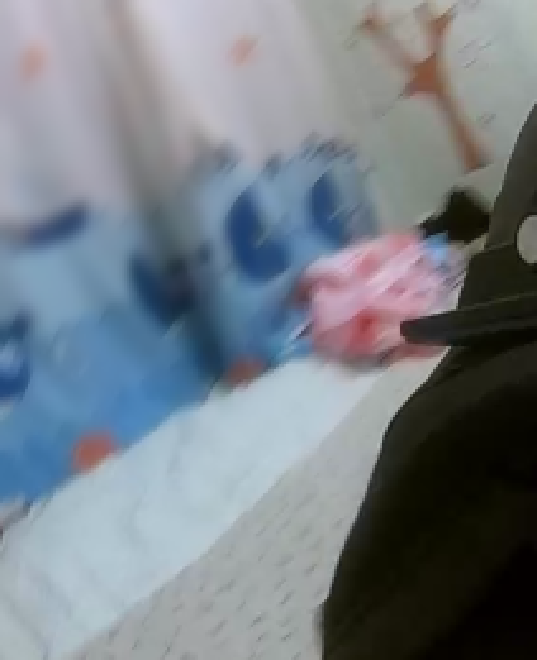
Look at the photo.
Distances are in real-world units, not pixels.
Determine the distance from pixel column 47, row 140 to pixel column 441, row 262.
It comes to 91.8 cm.
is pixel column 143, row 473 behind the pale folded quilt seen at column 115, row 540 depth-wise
Yes
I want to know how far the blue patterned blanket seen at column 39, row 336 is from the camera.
102.6 cm or so.
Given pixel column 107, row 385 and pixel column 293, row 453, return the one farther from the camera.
My answer is pixel column 107, row 385.
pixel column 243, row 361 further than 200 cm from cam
No
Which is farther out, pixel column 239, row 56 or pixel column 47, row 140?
Pixel column 239, row 56 is further away.
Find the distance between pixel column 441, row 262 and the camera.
The depth is 133.4 cm.
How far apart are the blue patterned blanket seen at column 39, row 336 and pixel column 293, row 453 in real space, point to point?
Estimated: 51.6 cm.
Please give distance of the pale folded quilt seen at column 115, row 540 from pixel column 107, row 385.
Best guess: 43.3 cm.
